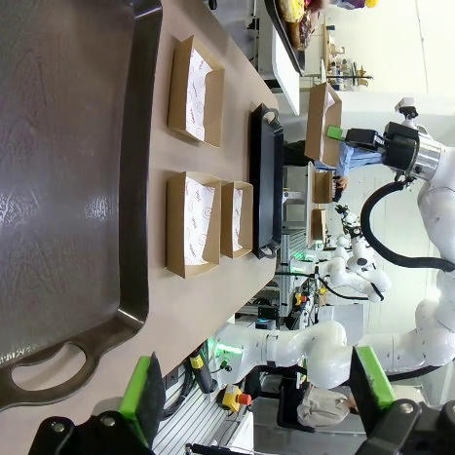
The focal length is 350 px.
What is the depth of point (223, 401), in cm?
108.6
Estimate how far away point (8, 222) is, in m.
0.207
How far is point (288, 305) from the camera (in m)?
2.543
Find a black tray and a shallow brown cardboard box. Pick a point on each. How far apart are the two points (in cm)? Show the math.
Black tray: pixel (260, 155), depth ≈ 84.0 cm
Shallow brown cardboard box: pixel (246, 236), depth ≈ 78.2 cm
Difference across the image ≈ 19.9 cm
Depth difference = 84.0 − 78.2 = 5.8 cm
Total distance = √(difference across the image² + depth difference²) = √(19.9² + 5.8²) = 20.7 cm
